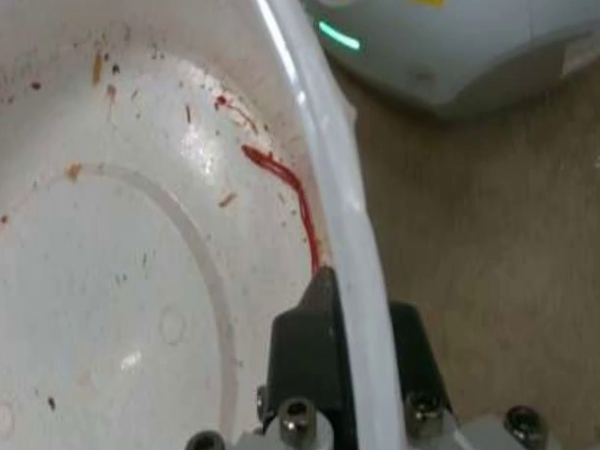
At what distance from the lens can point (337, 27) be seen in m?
0.609

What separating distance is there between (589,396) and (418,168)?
338 millimetres

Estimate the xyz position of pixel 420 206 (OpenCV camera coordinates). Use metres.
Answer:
(0.186, -0.020, 0.745)

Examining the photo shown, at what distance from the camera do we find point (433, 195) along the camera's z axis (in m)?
0.739

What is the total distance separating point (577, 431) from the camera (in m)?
0.655

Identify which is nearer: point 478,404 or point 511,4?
point 511,4

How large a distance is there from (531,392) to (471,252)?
171mm

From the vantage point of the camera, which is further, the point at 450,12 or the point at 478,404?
the point at 478,404

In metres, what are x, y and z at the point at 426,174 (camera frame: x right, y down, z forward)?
(0.194, -0.057, 0.744)

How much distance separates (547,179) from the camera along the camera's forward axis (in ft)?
2.256

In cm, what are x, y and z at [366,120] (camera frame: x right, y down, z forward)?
(10.8, -12.4, 77.7)

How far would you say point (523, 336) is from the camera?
0.685m

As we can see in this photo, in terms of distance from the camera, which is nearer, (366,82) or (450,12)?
(450,12)

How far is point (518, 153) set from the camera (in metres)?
0.702

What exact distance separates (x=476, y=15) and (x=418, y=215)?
0.270 metres

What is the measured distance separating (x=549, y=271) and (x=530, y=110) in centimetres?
17.5

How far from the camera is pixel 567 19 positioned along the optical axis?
516 mm

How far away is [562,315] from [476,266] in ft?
0.409

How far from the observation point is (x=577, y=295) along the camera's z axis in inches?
26.20

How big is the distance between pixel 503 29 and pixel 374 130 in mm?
273

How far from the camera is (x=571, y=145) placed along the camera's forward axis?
68.0cm
